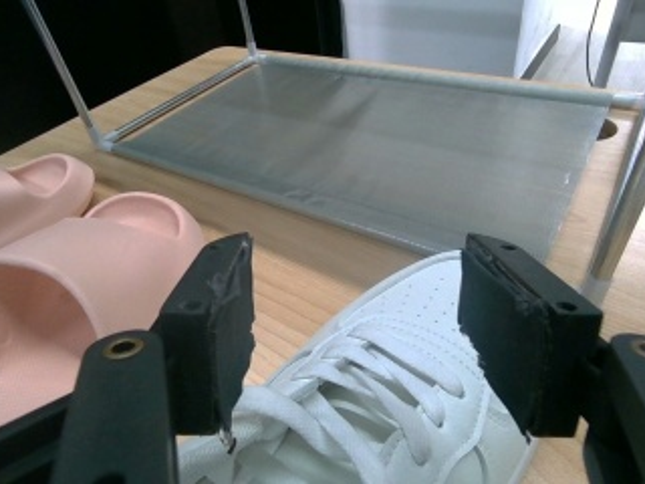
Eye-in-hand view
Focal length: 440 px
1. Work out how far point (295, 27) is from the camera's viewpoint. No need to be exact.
1.60 m
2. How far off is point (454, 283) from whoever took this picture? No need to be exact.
0.20 m
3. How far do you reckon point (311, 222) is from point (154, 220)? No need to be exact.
0.11 m
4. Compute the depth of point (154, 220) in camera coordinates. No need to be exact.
0.31 m
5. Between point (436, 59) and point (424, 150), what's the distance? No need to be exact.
1.52 m
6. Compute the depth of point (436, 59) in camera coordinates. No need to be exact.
1.72 m
